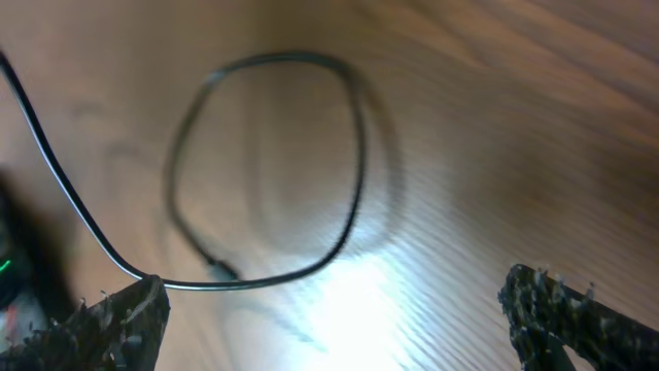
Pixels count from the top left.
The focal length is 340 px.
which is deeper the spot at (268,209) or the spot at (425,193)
The spot at (268,209).
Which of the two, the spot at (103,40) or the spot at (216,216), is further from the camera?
The spot at (103,40).
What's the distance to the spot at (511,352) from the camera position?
About 6.0 inches.
